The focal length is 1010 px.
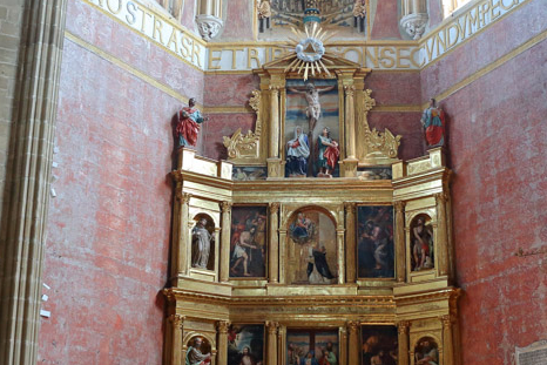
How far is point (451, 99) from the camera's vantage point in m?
19.2

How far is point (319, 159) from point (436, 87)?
266 centimetres

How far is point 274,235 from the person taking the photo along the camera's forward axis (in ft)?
63.1

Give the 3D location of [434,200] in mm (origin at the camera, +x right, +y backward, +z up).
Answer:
(2972, -18593, -324)

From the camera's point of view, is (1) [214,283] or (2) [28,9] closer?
(2) [28,9]

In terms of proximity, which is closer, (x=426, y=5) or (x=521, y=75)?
(x=521, y=75)

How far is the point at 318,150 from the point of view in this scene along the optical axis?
19843 mm

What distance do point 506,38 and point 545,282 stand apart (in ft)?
14.8

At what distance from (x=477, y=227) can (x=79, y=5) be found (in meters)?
7.98

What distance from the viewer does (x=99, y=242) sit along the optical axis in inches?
674

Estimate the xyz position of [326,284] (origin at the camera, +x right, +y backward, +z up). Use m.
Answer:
(1.00, -18.88, -1.90)

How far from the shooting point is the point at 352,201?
63.4 ft

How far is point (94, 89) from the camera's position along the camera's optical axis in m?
17.6

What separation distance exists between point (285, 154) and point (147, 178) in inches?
115

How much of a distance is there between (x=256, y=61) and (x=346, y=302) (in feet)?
17.2

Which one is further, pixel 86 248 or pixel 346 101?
pixel 346 101

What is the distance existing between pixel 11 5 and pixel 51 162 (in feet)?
8.49

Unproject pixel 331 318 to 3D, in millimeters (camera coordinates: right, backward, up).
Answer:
(1069, -18595, -2499)

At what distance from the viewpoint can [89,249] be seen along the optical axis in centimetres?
1691

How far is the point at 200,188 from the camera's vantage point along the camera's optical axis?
19.0 meters

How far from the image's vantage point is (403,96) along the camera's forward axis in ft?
65.8
